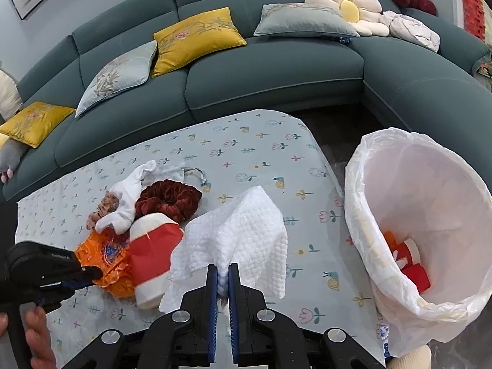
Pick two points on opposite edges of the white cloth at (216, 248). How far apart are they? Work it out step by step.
True size ≈ 7.8 cm
Endpoints: (171, 254), (287, 239)
Size in the image = √((287 − 171)² + (254 − 239)²) = 117 px
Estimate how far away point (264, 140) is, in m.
0.330
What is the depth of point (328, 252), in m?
0.209
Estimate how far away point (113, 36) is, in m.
0.931
